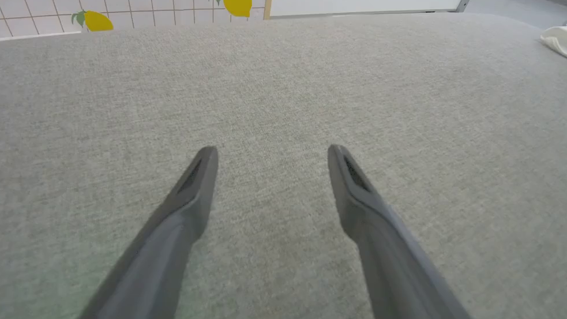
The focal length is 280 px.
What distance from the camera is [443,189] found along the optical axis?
0.141 metres

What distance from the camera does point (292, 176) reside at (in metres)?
0.130

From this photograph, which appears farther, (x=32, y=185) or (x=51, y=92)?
(x=51, y=92)

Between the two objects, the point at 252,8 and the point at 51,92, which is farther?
the point at 252,8

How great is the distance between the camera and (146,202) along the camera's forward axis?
0.109 meters

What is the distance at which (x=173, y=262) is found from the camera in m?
0.074

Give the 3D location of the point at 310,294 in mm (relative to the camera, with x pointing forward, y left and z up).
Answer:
(96, -9, -43)

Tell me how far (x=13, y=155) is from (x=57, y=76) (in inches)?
2.59

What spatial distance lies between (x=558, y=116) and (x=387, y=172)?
0.182 m

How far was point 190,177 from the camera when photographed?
9.5cm

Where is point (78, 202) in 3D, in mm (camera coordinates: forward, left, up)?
(104, 79, -17)

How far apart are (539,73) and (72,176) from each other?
393mm

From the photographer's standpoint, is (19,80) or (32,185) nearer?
(32,185)

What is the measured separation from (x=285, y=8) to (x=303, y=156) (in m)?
0.966

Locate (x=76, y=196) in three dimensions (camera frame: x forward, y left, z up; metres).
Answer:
(0.106, 0.081, -0.015)

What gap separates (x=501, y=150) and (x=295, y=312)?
0.520 ft

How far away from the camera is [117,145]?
0.415ft

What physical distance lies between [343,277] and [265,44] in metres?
0.191

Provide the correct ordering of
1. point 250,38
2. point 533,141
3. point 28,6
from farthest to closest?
point 28,6
point 250,38
point 533,141

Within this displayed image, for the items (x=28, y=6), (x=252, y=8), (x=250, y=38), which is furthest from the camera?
(x=252, y=8)

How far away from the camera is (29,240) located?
9.3cm

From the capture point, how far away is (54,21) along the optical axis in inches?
21.68

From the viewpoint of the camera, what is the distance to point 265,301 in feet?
0.303
